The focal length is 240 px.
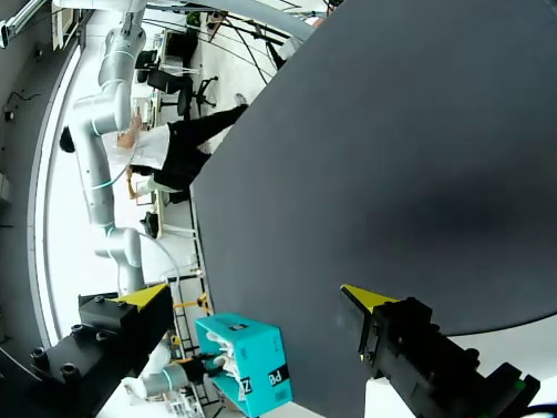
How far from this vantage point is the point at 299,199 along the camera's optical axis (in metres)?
0.546

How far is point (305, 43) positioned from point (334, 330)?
0.682m

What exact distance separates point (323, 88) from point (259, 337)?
2.145ft

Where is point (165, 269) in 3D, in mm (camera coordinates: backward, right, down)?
(-2994, -1597, 891)

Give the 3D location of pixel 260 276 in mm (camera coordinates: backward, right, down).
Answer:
(-702, -52, 209)

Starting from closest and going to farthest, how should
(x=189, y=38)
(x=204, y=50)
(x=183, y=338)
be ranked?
(x=183, y=338)
(x=204, y=50)
(x=189, y=38)

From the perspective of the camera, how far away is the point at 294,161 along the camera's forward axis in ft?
1.811

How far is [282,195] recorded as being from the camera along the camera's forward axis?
0.596m

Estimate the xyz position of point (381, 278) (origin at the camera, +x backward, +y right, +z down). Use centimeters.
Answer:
(-37.8, 18.6, 12.5)

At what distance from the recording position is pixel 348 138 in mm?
422

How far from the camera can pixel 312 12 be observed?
0.815 m

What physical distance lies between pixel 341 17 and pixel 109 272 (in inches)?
139.26

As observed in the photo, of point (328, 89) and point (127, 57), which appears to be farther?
point (127, 57)

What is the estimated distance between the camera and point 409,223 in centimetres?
33.6

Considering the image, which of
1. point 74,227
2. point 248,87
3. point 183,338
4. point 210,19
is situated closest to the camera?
point 210,19

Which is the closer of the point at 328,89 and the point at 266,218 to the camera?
the point at 328,89

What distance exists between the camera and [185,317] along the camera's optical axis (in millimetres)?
3014

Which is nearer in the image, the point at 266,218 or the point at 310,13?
the point at 266,218

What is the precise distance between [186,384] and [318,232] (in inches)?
28.30

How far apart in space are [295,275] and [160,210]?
99.69 inches

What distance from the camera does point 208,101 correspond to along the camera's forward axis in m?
3.074

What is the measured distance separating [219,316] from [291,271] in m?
0.479

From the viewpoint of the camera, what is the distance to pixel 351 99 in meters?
0.402
